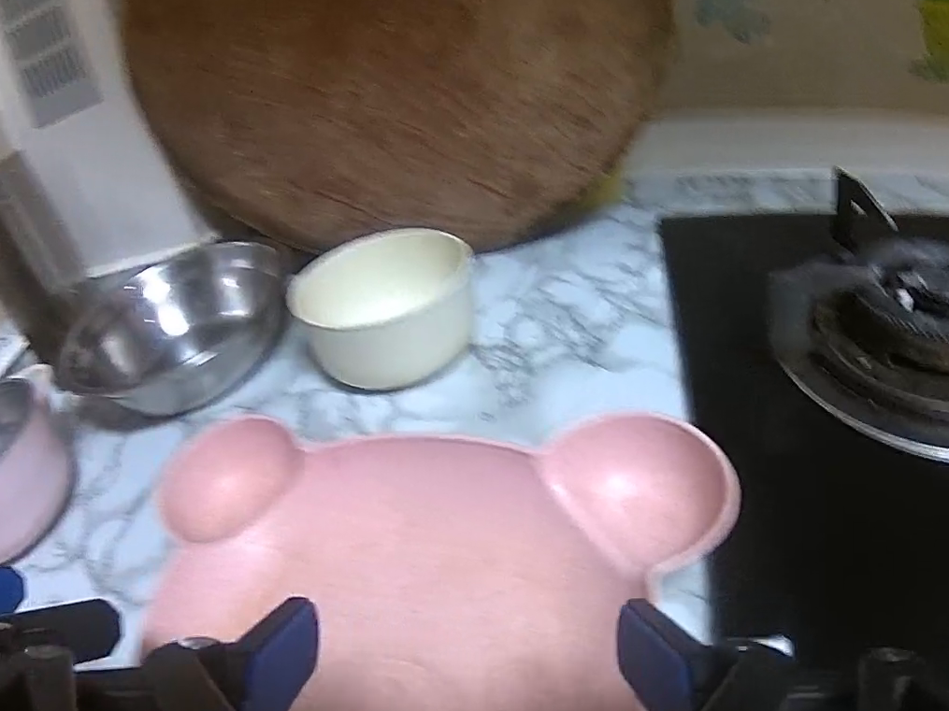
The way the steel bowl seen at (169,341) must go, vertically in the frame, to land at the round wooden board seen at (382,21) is up.
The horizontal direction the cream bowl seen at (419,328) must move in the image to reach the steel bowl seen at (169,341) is left.
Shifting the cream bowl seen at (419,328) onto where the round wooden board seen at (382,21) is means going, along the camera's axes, 29 mm left, 210 mm up and 8 mm forward.
